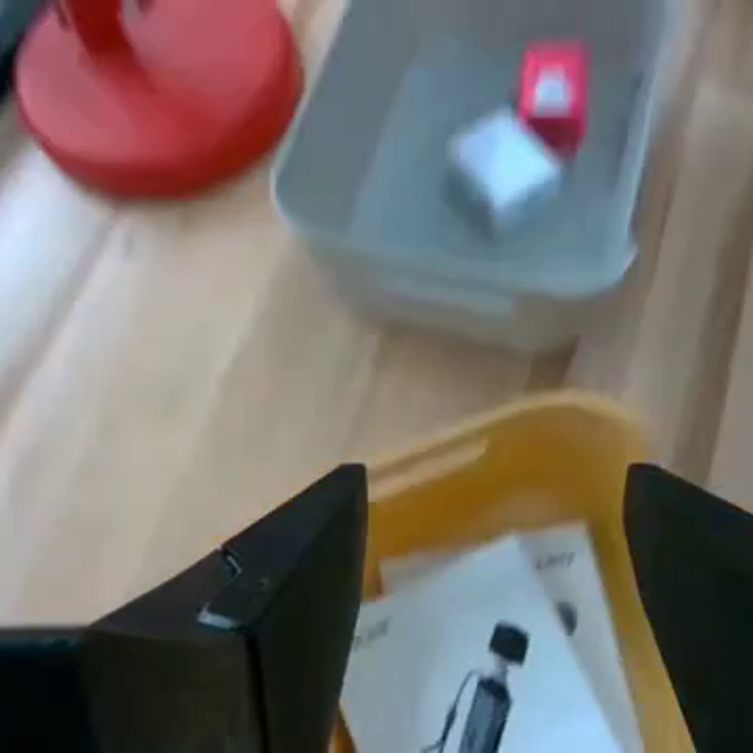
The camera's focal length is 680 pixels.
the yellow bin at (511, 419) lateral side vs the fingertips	Right
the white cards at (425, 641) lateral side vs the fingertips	Left
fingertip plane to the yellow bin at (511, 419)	113mm
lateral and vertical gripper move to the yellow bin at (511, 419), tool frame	11mm to the right, 34mm down
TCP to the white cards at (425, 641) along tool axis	119mm
